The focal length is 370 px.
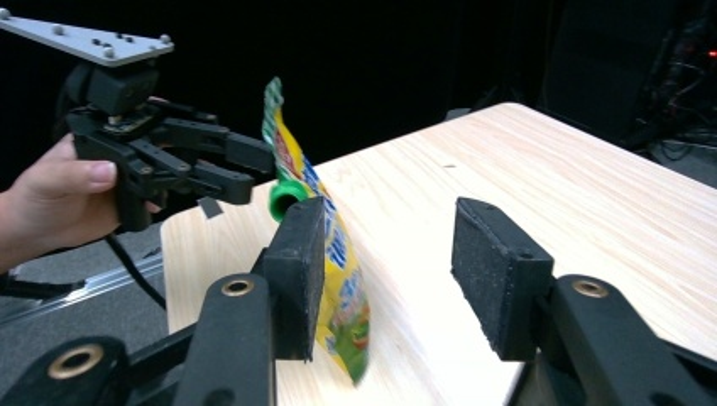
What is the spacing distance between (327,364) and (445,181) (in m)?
0.279

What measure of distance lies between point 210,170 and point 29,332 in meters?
1.295

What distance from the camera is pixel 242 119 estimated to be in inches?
46.65

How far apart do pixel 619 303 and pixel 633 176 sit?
49.4 centimetres

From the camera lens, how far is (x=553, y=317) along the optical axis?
0.067m

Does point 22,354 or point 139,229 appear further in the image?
point 22,354

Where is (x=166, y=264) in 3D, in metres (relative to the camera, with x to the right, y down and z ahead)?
(-0.216, 0.070, 0.413)

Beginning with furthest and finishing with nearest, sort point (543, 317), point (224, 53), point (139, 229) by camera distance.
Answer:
point (224, 53), point (139, 229), point (543, 317)

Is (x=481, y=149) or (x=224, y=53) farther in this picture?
(x=224, y=53)

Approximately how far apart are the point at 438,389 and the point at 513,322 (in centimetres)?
23.8

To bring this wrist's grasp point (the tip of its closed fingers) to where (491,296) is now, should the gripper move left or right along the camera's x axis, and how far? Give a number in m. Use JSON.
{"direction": "right", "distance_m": 0.020}

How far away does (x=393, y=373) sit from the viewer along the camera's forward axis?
0.959 ft

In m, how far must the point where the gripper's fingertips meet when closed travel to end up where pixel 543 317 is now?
0.053

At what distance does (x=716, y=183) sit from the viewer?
52.47 inches

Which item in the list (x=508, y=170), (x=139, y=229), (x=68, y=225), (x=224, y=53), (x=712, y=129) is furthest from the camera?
(x=712, y=129)

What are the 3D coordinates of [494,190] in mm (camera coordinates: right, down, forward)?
(170, -15, 458)

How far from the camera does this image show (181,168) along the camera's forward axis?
9.78 inches

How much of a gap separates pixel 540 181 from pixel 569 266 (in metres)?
0.141

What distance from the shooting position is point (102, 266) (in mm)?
1282

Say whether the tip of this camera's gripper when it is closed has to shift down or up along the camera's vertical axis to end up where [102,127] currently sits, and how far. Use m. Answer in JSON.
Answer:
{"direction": "up", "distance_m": 0.059}

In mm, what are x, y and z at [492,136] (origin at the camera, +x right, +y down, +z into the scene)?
(205, -101, 559)

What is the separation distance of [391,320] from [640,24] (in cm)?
144.0

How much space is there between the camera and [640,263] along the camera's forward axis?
0.352 meters

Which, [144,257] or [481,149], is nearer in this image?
[481,149]

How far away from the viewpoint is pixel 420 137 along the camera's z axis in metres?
0.576

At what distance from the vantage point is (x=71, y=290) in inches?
47.04

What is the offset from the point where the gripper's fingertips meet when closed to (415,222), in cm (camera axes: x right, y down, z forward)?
(5.7, 1.7, 31.4)
